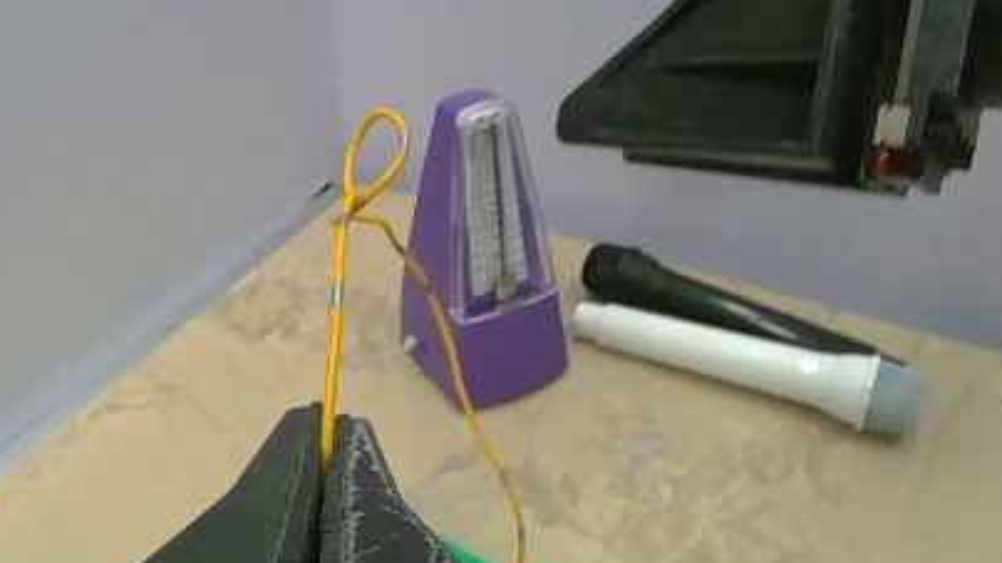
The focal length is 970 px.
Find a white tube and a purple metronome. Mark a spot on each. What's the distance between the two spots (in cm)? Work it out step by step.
White tube: at (874, 393), depth ~ 61.0 cm
Purple metronome: at (477, 239), depth ~ 63.3 cm
Difference in the image plane ~ 26.9 cm
Depth difference = 63.3 - 61.0 = 2.3 cm
Total distance = sqrt(difference in the image plane**2 + depth difference**2) = sqrt(26.9**2 + 2.3**2) = 27.0 cm
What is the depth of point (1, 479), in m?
0.638
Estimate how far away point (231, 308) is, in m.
0.785
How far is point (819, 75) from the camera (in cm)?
22.4
